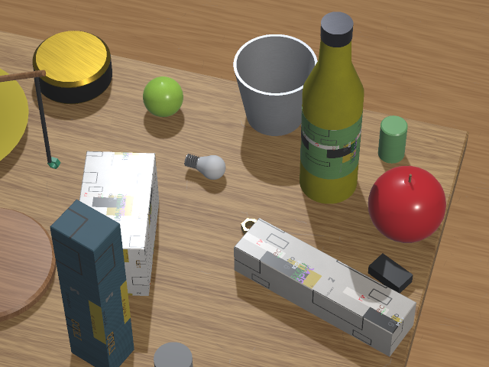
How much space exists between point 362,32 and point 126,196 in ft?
4.53

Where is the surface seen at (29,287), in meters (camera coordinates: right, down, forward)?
(-0.210, 0.101, 1.502)

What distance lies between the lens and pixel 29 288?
4.924 feet

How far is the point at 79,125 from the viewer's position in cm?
165.4

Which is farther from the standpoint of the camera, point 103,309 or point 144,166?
point 144,166

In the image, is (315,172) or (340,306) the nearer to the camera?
(340,306)

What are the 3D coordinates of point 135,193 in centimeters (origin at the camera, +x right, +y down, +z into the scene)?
(-10.6, 1.0, 149.4)

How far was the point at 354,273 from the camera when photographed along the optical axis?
1478mm

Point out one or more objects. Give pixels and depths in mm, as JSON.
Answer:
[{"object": "box", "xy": [325, 287], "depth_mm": 1468}]

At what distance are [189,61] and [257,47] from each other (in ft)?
3.73

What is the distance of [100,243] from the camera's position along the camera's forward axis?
51.37 inches

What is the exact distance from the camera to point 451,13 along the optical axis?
9.290 ft

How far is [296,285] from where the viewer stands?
1478 mm

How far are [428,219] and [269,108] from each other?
0.694ft

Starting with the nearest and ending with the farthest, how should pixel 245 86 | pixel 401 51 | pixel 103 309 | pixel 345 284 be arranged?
pixel 103 309
pixel 345 284
pixel 245 86
pixel 401 51

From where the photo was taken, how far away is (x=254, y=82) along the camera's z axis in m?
1.66

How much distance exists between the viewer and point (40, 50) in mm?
1676

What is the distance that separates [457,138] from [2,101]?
49.0cm
